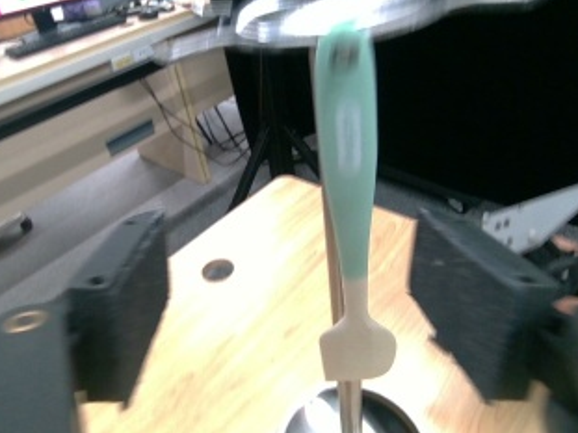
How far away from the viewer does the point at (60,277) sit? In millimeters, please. The depth is 1519 mm.
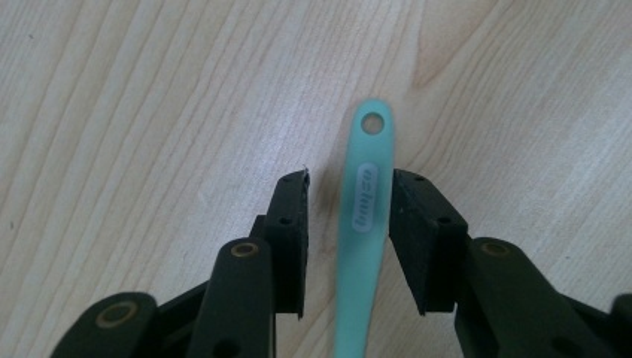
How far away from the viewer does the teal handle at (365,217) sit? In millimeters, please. The depth is 117 mm.
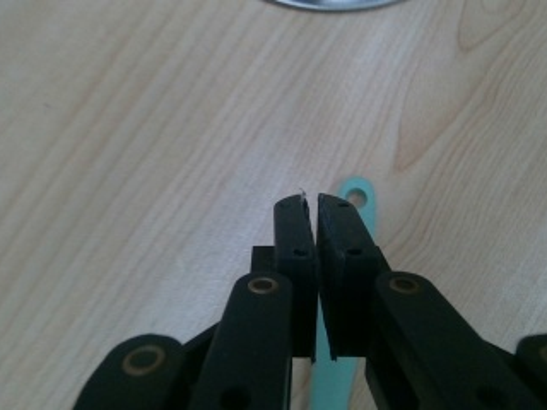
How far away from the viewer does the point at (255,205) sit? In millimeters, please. The depth is 147 mm.
